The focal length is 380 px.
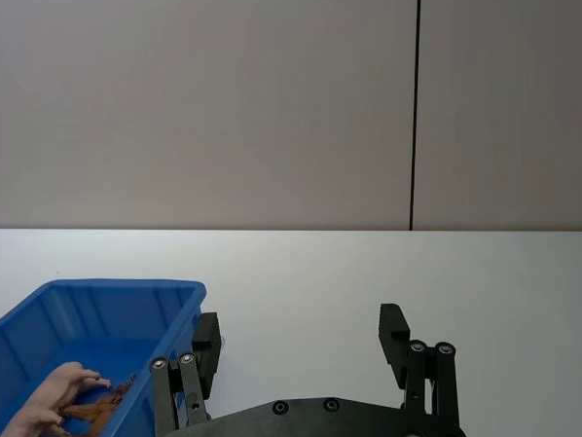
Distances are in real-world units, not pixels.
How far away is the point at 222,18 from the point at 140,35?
0.400 feet

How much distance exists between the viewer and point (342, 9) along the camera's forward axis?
0.469m

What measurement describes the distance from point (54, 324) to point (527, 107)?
23.47 inches

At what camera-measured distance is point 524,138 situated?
48.9 centimetres

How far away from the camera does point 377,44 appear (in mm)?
477

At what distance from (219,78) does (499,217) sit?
17.33 inches

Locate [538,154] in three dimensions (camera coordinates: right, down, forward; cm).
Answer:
(32.0, -8.3, 49.3)

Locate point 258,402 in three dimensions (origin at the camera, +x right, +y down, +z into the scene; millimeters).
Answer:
(-28, 157, 324)

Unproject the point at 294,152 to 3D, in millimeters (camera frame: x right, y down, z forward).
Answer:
(5, -96, 559)

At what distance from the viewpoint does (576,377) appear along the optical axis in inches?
12.53

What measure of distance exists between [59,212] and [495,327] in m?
0.705

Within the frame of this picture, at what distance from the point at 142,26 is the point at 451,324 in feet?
1.763

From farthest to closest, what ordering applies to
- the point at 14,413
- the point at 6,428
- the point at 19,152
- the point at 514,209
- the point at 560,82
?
the point at 19,152 → the point at 514,209 → the point at 560,82 → the point at 14,413 → the point at 6,428

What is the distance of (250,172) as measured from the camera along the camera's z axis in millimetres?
586

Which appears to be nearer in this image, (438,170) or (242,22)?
(242,22)

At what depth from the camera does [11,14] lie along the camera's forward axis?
0.543 m

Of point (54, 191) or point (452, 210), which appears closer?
point (452, 210)

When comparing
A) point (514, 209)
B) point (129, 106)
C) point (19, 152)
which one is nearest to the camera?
point (514, 209)

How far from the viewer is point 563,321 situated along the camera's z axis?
37.7 cm

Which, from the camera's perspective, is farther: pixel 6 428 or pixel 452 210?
pixel 452 210

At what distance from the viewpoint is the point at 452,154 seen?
0.517 meters

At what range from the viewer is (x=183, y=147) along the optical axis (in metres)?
0.588

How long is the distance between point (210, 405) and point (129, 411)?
99 millimetres
